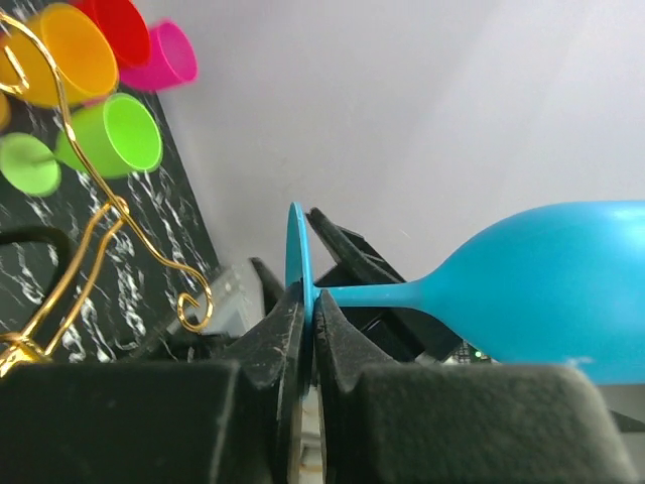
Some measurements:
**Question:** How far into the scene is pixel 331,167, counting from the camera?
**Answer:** 75.3 cm

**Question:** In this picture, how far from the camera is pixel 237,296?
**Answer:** 91.2 cm

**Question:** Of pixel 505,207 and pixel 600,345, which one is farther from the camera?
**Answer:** pixel 505,207

